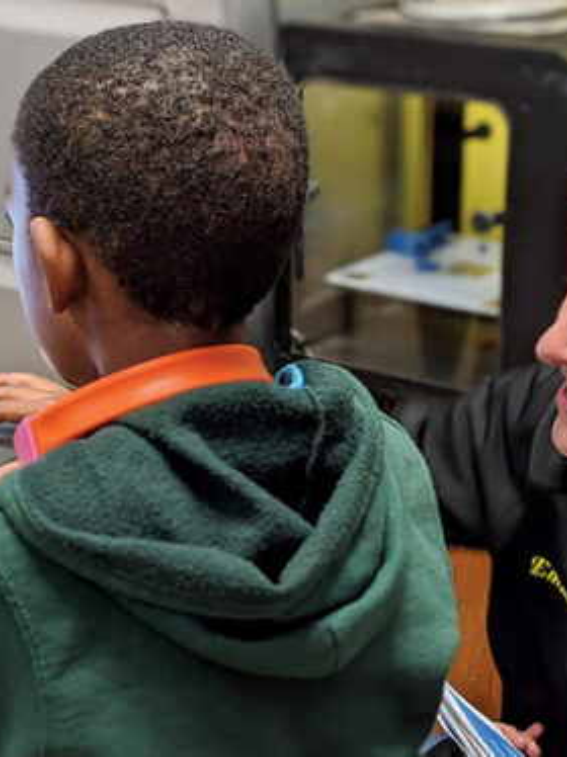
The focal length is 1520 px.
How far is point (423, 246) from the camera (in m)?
2.227
